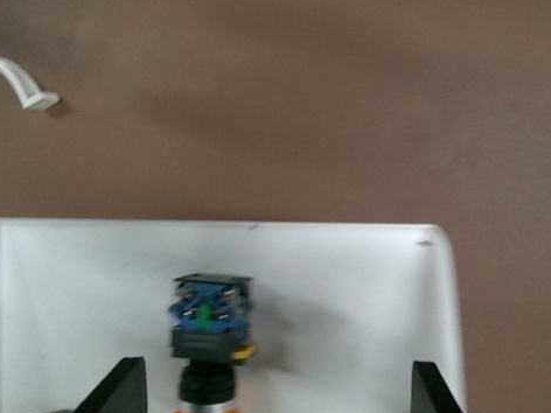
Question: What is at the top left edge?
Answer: A curved white piece, partly cut off

Question: How much more distant than the point at column 197, row 334 is the point at column 307, row 145? Tell me briefly.
Answer: 211 millimeters farther.

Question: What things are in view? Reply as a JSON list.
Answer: ["white bin or tray", "blue and black device with a yellow part", "curved white piece", "black gripper fingers", "brown surface"]

Question: Does the point at column 243, row 16 fall at a range of less than 200 millimeters from the camera? True or false?
Answer: False.

Question: Which one is farther, camera-wise: the point at column 207, row 358 or the point at column 263, row 200? Answer in a sentence.
Answer: The point at column 263, row 200 is further away.

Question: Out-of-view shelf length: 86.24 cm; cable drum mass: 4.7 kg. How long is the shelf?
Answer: The shelf is 86.24 cm long.

Question: camera to the point at column 83, row 40 distance pls
Tell me briefly.
Answer: Looks like 495 millimeters.

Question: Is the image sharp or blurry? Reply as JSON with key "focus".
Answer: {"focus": "blurry"}

